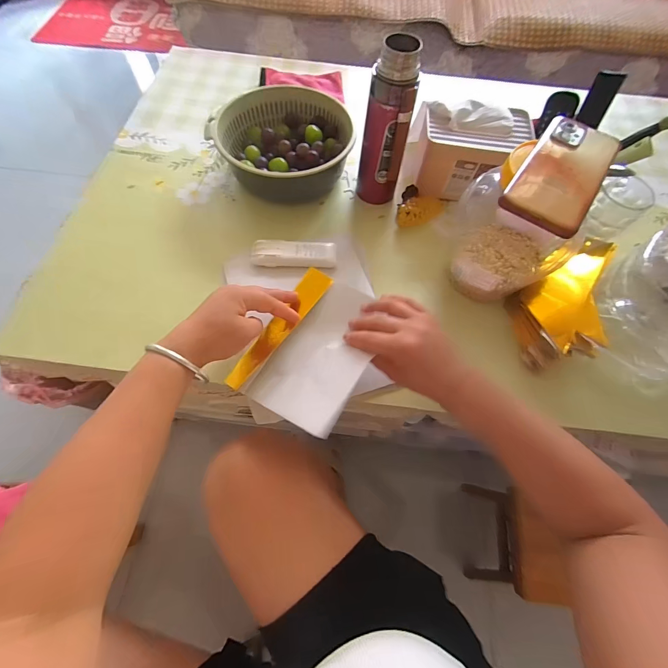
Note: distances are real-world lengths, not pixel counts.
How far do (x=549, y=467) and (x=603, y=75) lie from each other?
54.1 centimetres

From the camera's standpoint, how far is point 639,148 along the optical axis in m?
0.44

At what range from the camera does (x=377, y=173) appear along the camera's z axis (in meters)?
0.52

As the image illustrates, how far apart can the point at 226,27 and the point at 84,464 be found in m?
1.36

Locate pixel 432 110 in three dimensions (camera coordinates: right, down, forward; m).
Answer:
(0.158, -0.358, 0.534)

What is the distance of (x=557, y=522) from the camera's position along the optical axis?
325 mm

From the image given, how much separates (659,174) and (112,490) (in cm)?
105.4

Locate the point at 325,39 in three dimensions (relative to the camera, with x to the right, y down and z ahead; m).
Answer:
(-0.026, -0.927, 1.053)

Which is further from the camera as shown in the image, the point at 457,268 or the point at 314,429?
the point at 457,268

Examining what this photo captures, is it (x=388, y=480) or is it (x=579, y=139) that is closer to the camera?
(x=579, y=139)

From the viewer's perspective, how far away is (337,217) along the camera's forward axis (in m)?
0.56

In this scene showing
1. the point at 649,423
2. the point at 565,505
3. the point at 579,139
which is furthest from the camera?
the point at 649,423

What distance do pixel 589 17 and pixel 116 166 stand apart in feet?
4.40

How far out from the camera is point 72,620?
21.0cm

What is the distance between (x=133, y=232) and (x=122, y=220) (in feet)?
0.08

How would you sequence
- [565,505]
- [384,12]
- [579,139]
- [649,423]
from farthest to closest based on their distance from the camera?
1. [384,12]
2. [649,423]
3. [579,139]
4. [565,505]

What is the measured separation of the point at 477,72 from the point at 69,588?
59.03 inches

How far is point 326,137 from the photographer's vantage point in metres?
0.61

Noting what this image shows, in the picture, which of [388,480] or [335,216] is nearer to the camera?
[335,216]

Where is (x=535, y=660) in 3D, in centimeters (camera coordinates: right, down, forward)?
(40.5, 65.7, 67.2)

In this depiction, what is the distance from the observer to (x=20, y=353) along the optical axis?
456 mm

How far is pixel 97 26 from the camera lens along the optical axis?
6.114 feet

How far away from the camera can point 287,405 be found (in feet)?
1.22
